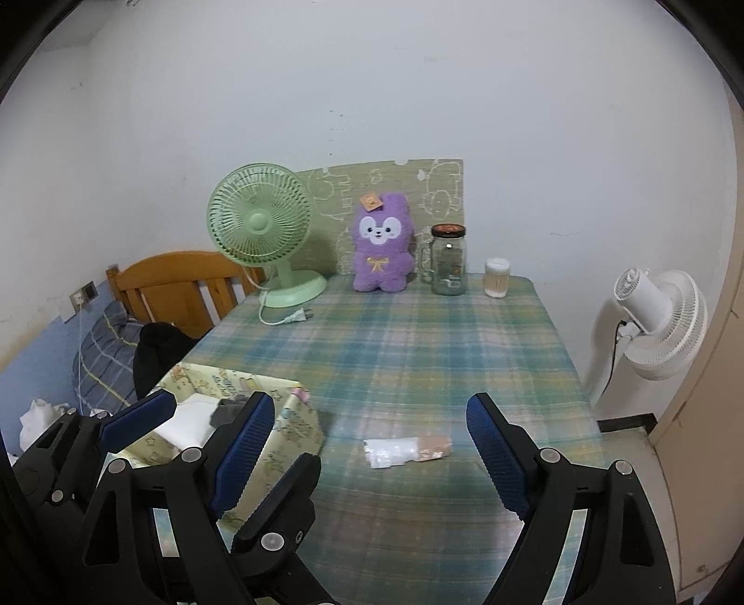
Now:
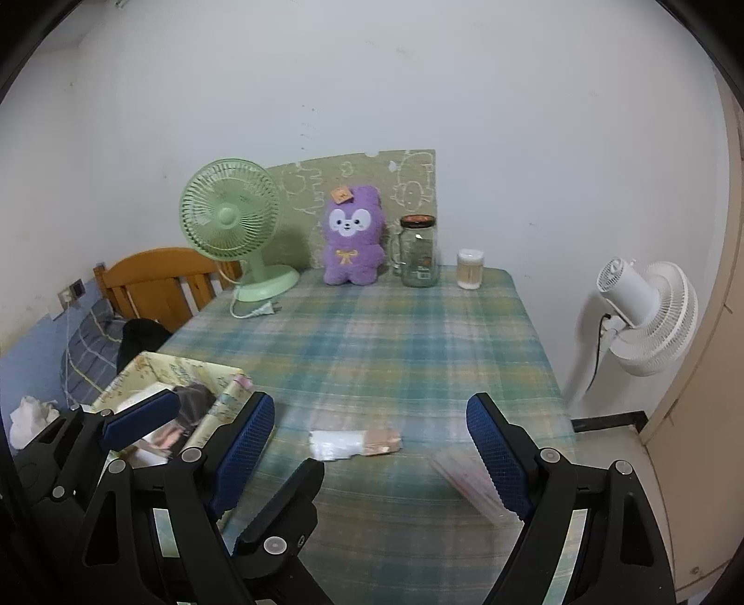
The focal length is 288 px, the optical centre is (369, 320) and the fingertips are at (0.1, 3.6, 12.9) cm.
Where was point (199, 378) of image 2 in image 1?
[247, 390]
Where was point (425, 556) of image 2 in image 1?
[480, 551]
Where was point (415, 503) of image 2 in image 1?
[466, 503]
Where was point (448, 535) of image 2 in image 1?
[499, 530]
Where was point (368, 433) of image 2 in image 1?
[421, 440]
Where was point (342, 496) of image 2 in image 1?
[399, 501]
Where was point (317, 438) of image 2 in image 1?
[372, 446]
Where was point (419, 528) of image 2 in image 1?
[473, 526]
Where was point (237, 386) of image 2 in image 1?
[296, 400]
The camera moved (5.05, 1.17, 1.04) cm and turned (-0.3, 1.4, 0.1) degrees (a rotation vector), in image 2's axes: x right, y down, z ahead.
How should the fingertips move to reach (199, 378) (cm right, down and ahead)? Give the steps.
Same point in image 1: (247, 390)
Lens distortion: too large to triangulate
Estimated depth ~ 28.4 cm
Right of the camera ~ -19.6 cm
Down from the camera ~ 6.7 cm
From the fingertips = (right, down, depth) - fingertips = (-19.6, 6.7, 28.4) - (0.1, 3.6, 12.9) = (-19.7, 3.1, 15.5) cm
Is that point where the fingertips would close? no
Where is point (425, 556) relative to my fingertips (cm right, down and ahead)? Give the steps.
Same point in image 1: (480, 551)
Lens distortion: too large to triangulate
Estimated depth ~ 17.9 cm
Right of the camera ~ 4.8 cm
Down from the camera ~ 20.0 cm
From the fingertips = (right, down, depth) - fingertips = (4.8, 20.0, 17.9) - (0.1, 3.6, 12.9) = (4.7, 16.4, 5.0) cm
Is that point where the fingertips would close? no
